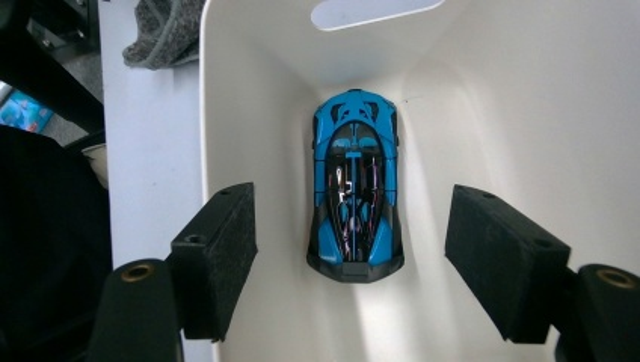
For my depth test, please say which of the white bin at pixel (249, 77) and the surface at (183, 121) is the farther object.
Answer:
surface at (183, 121)
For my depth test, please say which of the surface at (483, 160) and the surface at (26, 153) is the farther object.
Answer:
surface at (26, 153)
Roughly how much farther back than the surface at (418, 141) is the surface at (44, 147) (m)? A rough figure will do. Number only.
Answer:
0.12
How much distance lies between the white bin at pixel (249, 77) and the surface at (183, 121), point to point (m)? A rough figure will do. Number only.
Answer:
0.15
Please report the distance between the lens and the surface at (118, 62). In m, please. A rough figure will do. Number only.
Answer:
0.34
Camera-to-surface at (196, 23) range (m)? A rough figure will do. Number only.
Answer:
0.29
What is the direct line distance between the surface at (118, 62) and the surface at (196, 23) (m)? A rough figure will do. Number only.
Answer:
0.11
